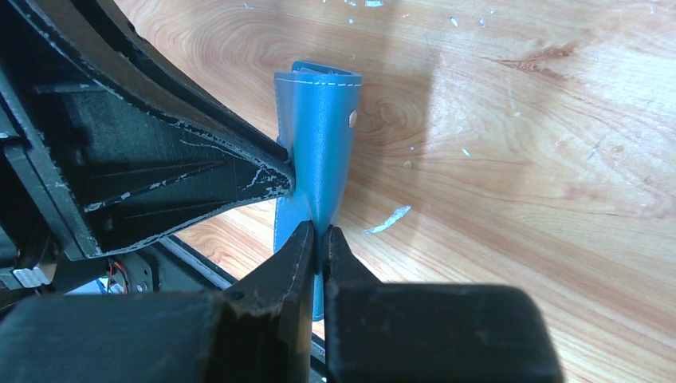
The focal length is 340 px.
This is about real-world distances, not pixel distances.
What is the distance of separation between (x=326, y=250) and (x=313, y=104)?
52 millimetres

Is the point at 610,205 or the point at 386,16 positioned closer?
the point at 610,205

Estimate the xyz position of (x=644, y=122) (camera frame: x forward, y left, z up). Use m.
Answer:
(0.116, -0.106, 0.023)

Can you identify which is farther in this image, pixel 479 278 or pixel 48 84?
pixel 479 278

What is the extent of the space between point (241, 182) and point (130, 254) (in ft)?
0.935

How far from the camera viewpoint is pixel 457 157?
0.505 feet

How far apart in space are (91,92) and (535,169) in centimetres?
15.8

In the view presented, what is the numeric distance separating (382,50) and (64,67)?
0.120 metres

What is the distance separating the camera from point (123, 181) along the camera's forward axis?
11.8 cm

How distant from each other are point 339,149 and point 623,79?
0.330 ft

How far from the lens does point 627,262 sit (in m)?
0.131

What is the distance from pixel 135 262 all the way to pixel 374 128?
313 millimetres

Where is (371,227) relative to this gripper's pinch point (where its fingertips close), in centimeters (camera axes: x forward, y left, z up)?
(4.1, -2.6, -0.3)

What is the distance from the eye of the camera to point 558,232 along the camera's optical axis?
141 mm

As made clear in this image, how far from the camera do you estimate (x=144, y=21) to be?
0.803ft

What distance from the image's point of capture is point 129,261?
1.191ft

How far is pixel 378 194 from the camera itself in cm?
18.2

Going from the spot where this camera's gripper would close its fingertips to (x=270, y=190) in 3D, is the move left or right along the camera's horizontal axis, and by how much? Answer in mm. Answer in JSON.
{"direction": "left", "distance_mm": 22}

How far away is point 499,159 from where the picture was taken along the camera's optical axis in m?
0.145

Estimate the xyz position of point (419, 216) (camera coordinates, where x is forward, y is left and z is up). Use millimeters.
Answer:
(173, -43, -14)

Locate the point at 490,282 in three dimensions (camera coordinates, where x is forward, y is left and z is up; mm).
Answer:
(163, -75, -44)

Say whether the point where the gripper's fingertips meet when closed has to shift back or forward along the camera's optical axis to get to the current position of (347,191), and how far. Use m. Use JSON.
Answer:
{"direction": "forward", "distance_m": 0.043}

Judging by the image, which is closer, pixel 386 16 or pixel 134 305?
pixel 134 305

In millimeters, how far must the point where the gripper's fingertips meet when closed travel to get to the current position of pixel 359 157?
51

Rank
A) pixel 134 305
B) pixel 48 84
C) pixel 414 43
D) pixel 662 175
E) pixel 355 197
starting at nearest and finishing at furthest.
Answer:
1. pixel 134 305
2. pixel 48 84
3. pixel 662 175
4. pixel 414 43
5. pixel 355 197

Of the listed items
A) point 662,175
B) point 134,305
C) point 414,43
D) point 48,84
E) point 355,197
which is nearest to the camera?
point 134,305

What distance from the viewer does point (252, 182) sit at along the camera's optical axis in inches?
5.67
